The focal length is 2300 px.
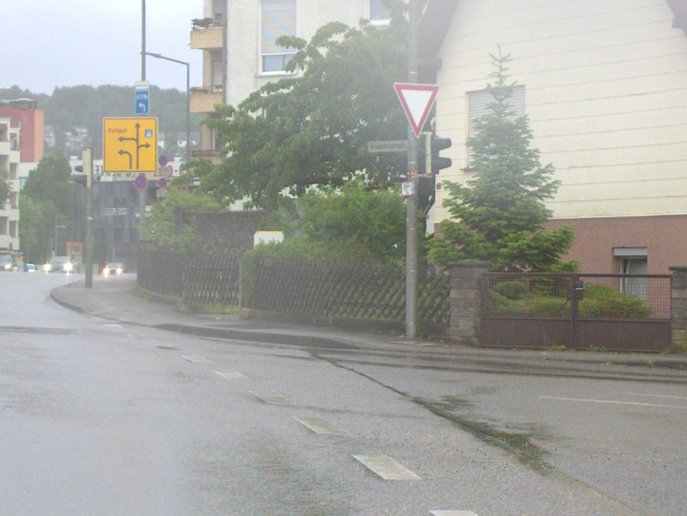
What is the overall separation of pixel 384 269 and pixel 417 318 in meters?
0.85

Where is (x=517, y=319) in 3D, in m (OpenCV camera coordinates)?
(2.33, 0.82, 30.92)

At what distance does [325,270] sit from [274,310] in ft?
5.88

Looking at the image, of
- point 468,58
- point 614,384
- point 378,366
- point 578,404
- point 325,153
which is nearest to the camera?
point 578,404

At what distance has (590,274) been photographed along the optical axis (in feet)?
99.2

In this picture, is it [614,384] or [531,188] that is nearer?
[614,384]

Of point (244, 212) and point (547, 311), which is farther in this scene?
point (244, 212)

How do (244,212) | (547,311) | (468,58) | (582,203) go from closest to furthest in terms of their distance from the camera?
(547,311), (582,203), (468,58), (244,212)

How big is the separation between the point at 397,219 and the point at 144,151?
87.9 feet

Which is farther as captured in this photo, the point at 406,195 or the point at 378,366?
the point at 406,195

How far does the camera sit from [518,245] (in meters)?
32.1

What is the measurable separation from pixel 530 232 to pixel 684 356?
15.9ft

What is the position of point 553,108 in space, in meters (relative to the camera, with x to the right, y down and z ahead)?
(3.33, -2.36, 36.57)

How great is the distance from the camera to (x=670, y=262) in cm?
3388

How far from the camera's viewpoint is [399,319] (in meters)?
32.7

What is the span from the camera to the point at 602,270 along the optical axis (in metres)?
35.4

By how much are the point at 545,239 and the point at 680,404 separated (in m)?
11.3

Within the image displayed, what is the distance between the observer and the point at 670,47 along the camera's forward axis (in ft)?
111

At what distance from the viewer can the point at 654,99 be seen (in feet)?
112

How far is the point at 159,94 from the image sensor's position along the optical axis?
62.5 metres

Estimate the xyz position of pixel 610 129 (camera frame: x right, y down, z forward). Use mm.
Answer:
(4065, -1936, 35178)

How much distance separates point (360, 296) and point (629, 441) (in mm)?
16442

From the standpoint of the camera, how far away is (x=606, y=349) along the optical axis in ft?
98.2
